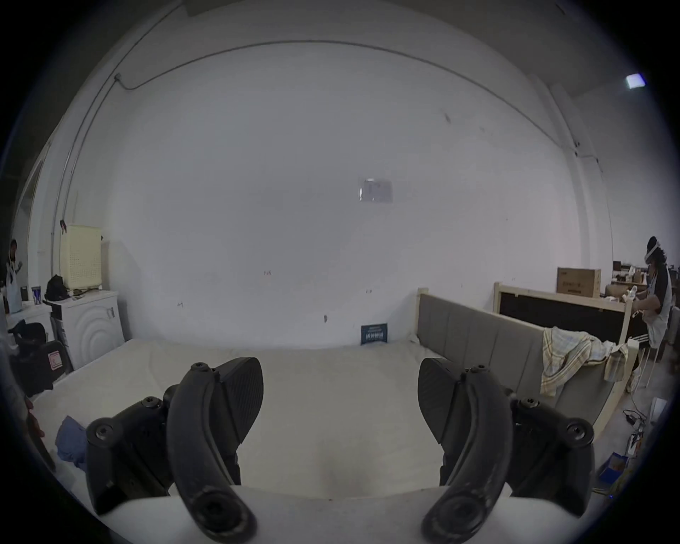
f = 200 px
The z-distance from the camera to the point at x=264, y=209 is 111.7 cm.
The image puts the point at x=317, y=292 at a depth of 118.4 cm.
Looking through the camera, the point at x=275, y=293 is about 114.7 cm away.
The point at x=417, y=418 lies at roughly 51.0 cm from the camera.
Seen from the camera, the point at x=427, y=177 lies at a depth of 126.1 cm.
